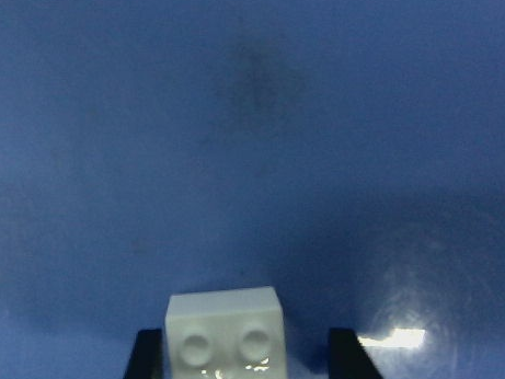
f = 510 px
Input: how do i move the hand so it points straight at the block, left/right and up/down
Output: 0.8 centimeters to the left, 1.2 centimeters up
